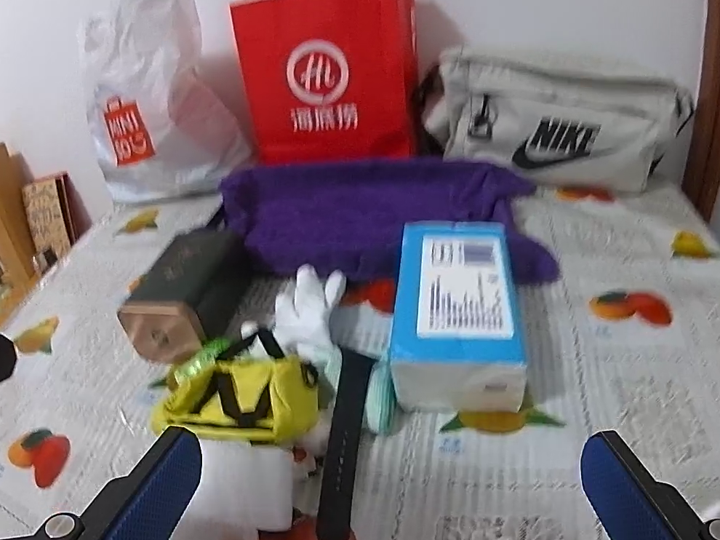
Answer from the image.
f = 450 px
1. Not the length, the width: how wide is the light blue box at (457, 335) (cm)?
8.7
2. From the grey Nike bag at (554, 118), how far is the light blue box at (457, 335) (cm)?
37.5
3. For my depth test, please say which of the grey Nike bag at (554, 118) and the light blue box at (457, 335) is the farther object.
grey Nike bag
